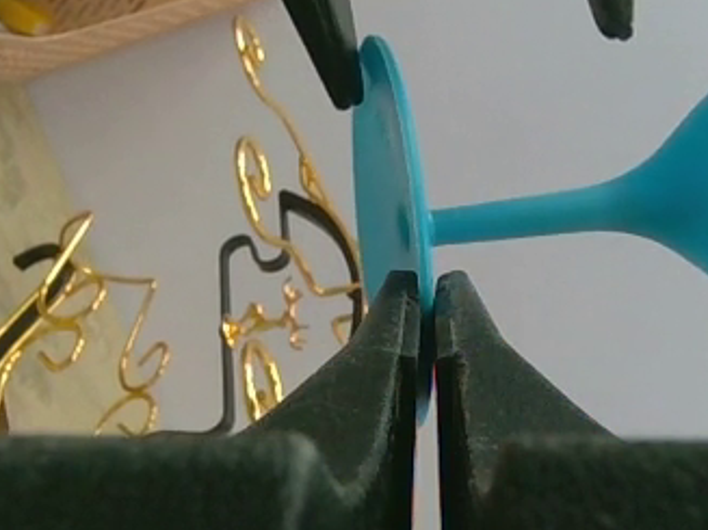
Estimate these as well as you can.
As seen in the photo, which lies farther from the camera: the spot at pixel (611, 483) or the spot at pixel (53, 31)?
the spot at pixel (53, 31)

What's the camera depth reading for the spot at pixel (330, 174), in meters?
0.84 meters

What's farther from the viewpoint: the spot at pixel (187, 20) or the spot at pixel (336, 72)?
the spot at pixel (187, 20)

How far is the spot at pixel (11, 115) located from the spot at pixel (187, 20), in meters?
0.18 meters

